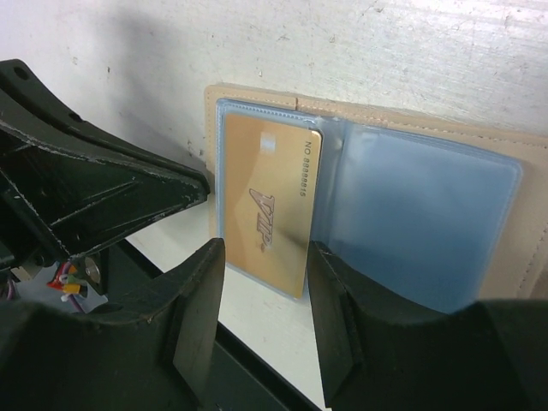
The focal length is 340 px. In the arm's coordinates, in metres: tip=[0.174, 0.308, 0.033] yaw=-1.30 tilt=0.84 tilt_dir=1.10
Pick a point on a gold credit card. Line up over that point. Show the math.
Gold credit card: pixel (272, 205)
Where the gripper would land: (289, 234)
Offset right in the image ≈ -0.009 m
Offset up in the image ≈ 0.012 m
Image right, in the arm's axes = (cos(yaw), sin(yaw)) = (cos(-1.30), sin(-1.30)) = (0.267, -0.964)
Image up, in the arm's axes = (-sin(yaw), cos(yaw)) = (0.964, 0.267)
Move = offset right * image right + offset up * image up = -0.009 * (0.267, -0.964) + 0.012 * (0.964, 0.267) = (0.009, 0.012) m
Target = tip + move = (0.174, 0.308) + (0.009, 0.012) = (0.183, 0.320) m
Distance to move = sqrt(0.009^2 + 0.012^2) = 0.015 m
Lined up before the move (within 0.02 m)? 0.015 < 0.02, so yes
